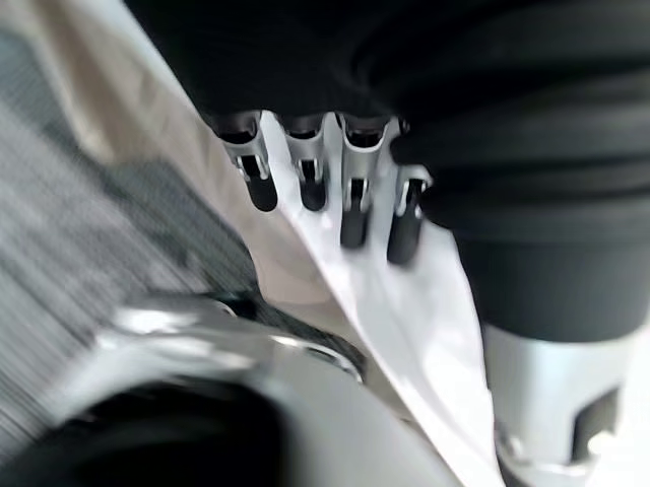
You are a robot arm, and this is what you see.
Tell me: the point at (395,328) or the point at (345,195), which is nearer the camera? Answer: the point at (345,195)
From the camera, how far is the point at (155,237)? Answer: 52.6 centimeters
distance the point at (155,237) and the point at (526,306) Answer: 57.8 centimeters
Find the distance between the point at (291,433) and the point at (168,374). Answer: 9.5 centimeters
What's the camera's distance to the point at (281,369)? Answer: 20.3 centimeters
What's nearer the camera in this picture, the point at (168,374) or the point at (291,433)? Answer: the point at (291,433)
